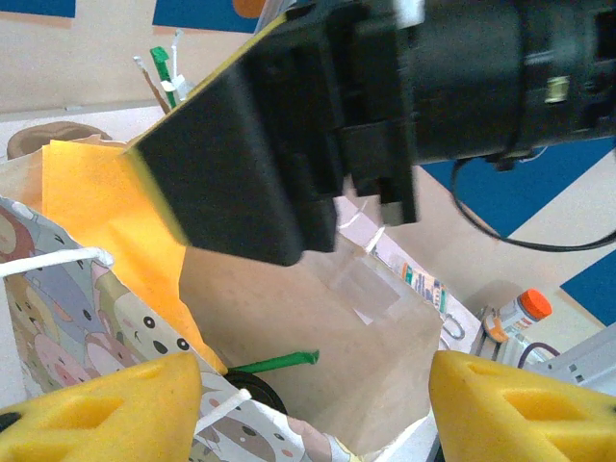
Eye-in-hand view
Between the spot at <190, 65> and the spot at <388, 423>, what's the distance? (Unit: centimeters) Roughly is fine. 76 centimeters
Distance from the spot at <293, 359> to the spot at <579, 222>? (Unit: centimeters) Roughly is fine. 58 centimeters
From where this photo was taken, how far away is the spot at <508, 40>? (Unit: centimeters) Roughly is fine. 10 centimeters
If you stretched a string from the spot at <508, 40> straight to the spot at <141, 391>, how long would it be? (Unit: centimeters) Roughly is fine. 12 centimeters
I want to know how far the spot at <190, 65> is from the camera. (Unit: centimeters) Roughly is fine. 75 centimeters
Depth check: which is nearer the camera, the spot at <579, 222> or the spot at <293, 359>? The spot at <293, 359>
